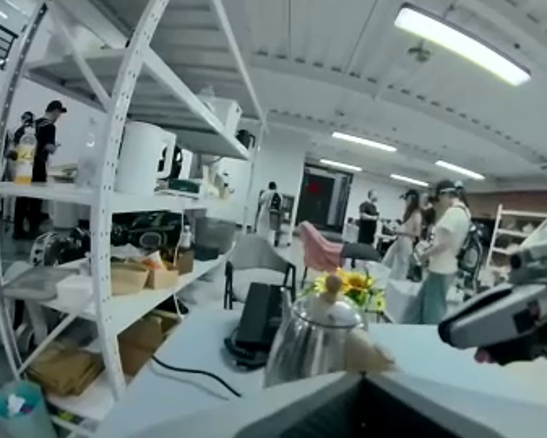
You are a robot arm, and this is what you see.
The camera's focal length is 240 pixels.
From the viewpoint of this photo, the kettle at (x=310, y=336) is twenty-six centimetres away.
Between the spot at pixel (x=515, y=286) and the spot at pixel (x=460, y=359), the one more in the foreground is the spot at pixel (x=515, y=286).
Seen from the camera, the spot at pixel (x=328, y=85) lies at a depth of three hundred three centimetres.
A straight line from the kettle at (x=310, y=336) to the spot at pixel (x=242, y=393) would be twenty-one centimetres long.
